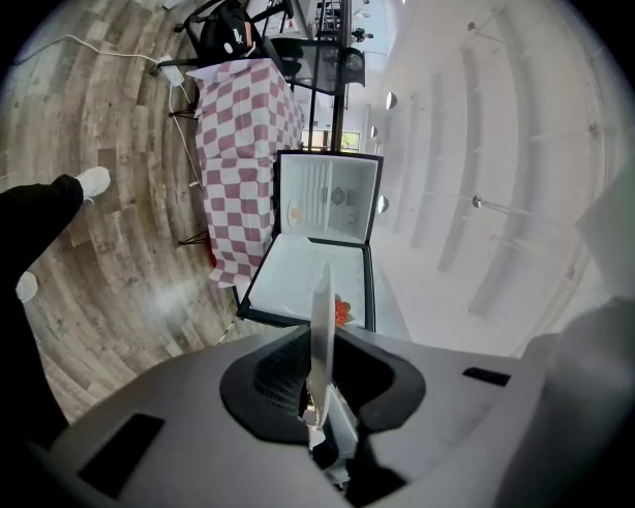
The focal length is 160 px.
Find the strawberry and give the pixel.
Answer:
(344, 311)

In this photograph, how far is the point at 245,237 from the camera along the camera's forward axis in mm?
681

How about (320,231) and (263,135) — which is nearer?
(263,135)

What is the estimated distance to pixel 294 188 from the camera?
813 millimetres

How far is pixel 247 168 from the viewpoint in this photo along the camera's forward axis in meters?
0.55

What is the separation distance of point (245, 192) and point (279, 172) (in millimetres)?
176

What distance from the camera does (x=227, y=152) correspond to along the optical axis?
20.88 inches

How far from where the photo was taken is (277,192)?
679mm

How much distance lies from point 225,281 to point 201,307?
2.462 ft

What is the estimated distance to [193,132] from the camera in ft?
2.47

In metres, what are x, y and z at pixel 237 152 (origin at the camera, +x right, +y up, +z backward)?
(-0.327, 0.412, -0.527)

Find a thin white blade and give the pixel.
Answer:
(321, 329)

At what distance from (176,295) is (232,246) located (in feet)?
2.35

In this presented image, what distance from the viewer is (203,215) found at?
107.6 centimetres

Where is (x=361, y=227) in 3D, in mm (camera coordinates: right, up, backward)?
(224, 137, -771)

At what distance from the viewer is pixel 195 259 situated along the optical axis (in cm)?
106.6

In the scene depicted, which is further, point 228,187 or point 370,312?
point 228,187

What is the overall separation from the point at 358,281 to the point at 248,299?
39.6cm

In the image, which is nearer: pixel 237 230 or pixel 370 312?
pixel 370 312
